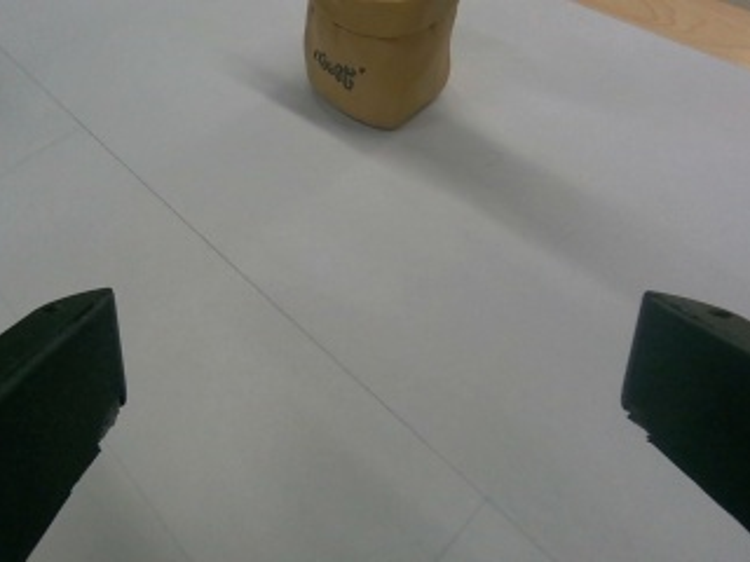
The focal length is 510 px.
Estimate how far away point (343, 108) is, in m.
0.293
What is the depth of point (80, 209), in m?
0.279
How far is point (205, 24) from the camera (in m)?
0.366
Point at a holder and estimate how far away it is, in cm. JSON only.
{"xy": [376, 59], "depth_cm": 25.4}
